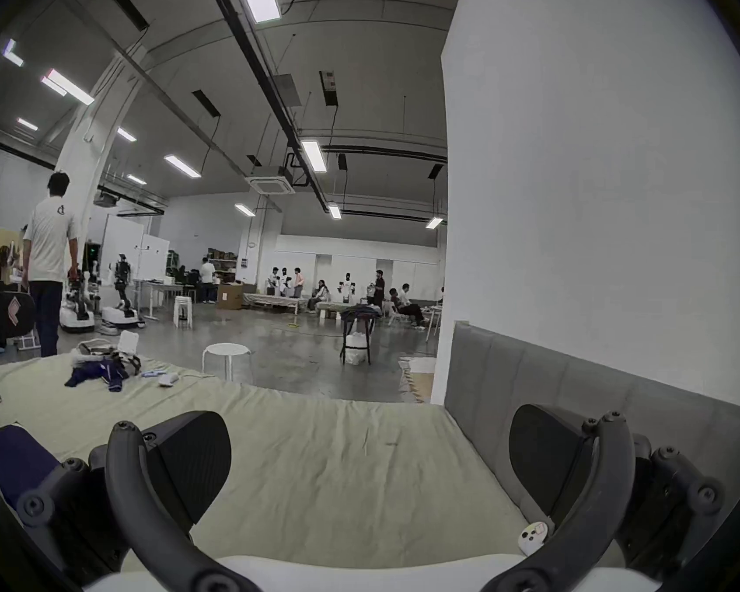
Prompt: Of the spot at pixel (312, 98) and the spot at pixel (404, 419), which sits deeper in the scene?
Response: the spot at pixel (312, 98)

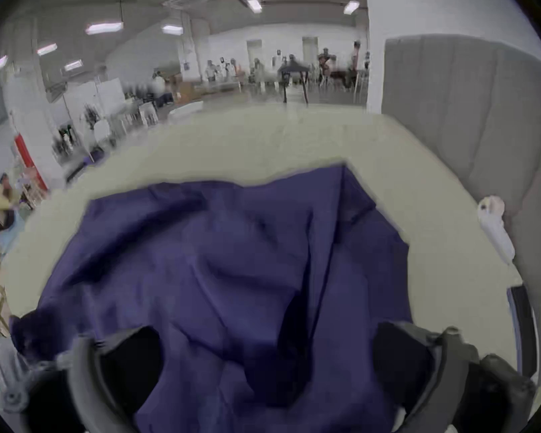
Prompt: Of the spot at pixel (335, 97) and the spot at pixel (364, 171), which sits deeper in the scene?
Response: the spot at pixel (335, 97)

